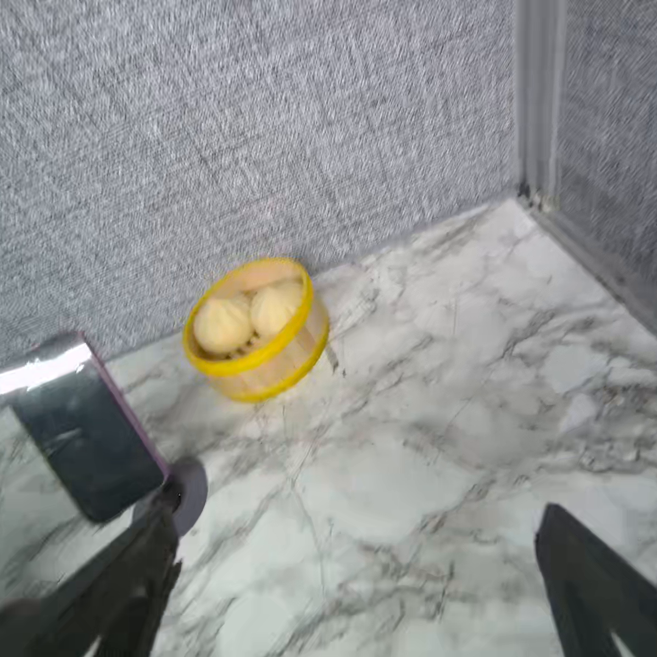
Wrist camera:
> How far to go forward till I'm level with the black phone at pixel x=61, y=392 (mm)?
178 millimetres
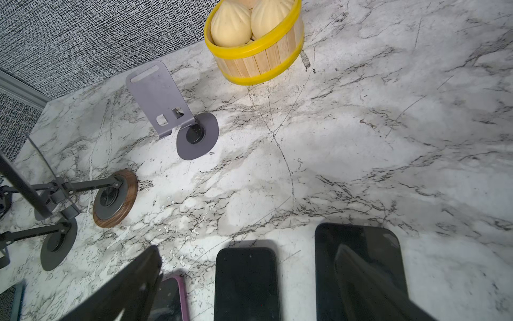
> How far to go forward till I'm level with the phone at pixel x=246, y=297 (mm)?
44 millimetres
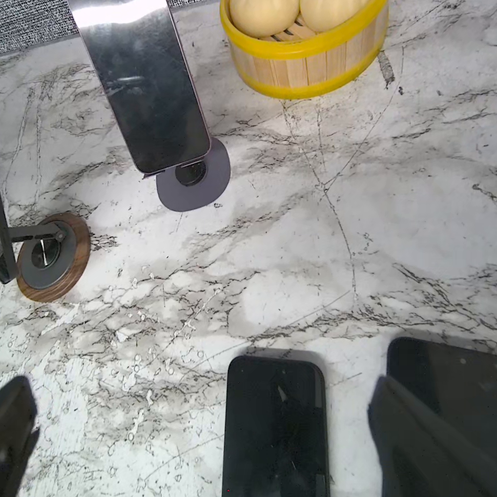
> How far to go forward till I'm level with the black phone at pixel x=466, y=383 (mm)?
88 millimetres
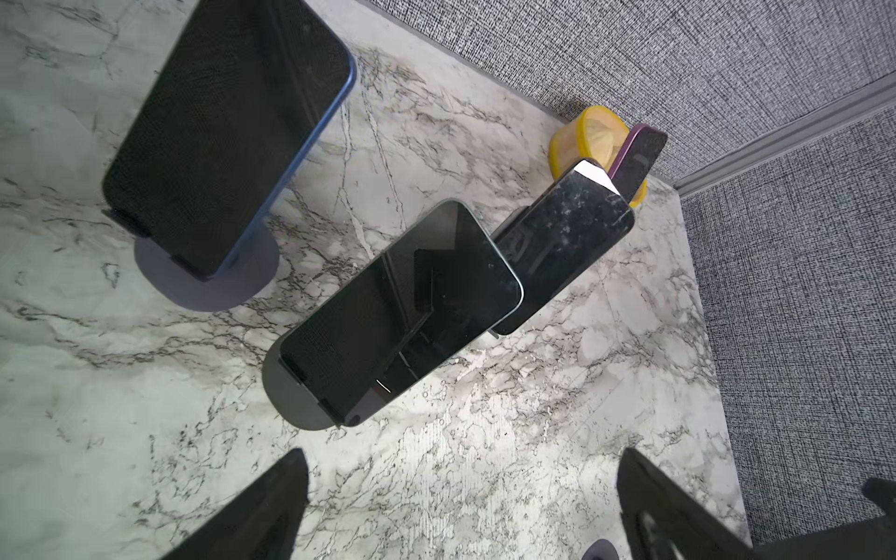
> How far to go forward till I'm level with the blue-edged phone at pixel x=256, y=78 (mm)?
115 millimetres
